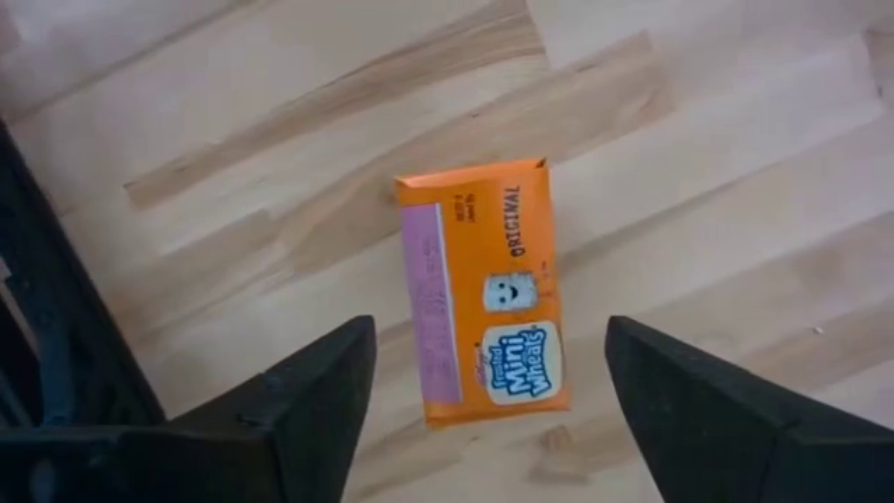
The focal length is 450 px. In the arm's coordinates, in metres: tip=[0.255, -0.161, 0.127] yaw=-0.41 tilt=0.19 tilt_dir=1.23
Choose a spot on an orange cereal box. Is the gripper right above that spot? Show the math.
Orange cereal box: at (481, 292)
Going straight down, the gripper lands at: (489, 320)
Error right in the picture ≈ -0.002 m
Error up in the picture ≈ 0.008 m
Picture right, in the arm's axes = (cos(yaw), sin(yaw)) = (cos(-0.41), sin(-0.41)) = (0.917, -0.399)
Picture up, in the arm's axes = (-sin(yaw), cos(yaw)) = (0.399, 0.917)
Move = error right × picture right + error up × picture up = -0.002 × (0.917, -0.399) + 0.008 × (0.399, 0.917) = (0.001, 0.008) m
Goal = tip + move = (0.255, -0.161) + (0.001, 0.008) = (0.256, -0.153) m
Distance to move = √(0.001² + 0.008²) = 0.008 m
Lined up (within 0.02 m)? 0.008 < 0.02, so yes
